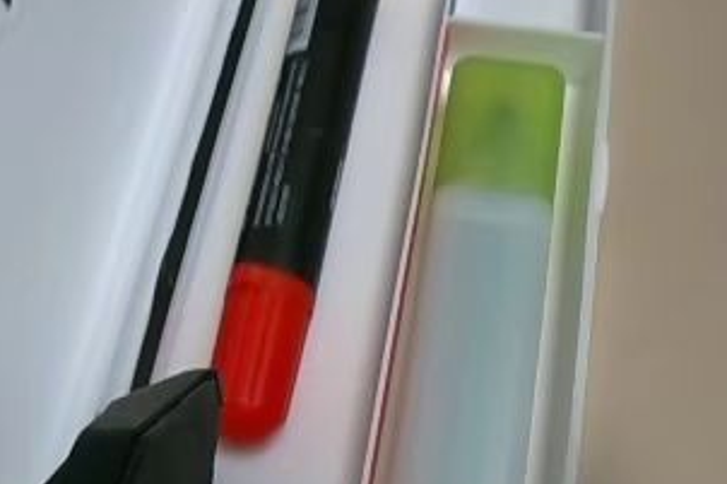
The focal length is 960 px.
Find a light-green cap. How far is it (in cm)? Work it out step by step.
Position in the image: (501, 128)
Opposite edges: (444, 117), (560, 134)
Span in the image = √((560 - 444)² + (134 - 117)²) = 117 px
Real span ≈ 2.5 cm
Distance = focal length × real span / span in the image = 960 × 2.5 / 117 = 20.5 cm
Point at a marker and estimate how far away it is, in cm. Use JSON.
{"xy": [266, 316], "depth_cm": 18.0}
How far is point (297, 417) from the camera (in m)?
0.184
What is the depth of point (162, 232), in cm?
18.9
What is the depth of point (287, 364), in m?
0.181
